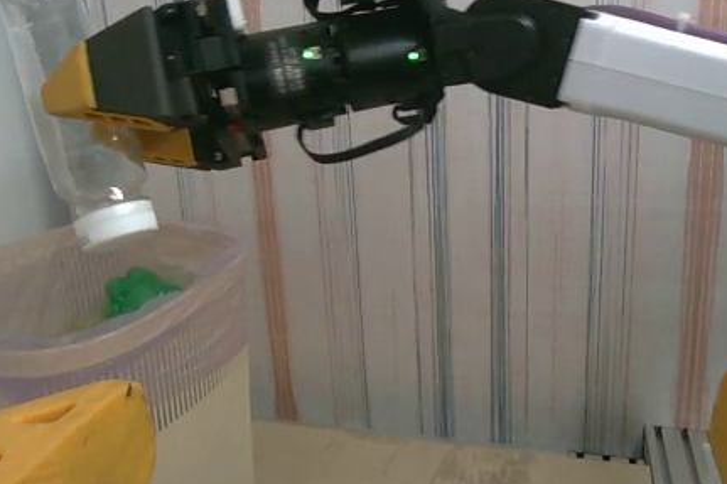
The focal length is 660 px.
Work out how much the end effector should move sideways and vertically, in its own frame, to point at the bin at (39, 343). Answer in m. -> It's 0.261 meters left and 0.232 meters down.
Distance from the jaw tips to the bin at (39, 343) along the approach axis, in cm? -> 27.2 centimeters.
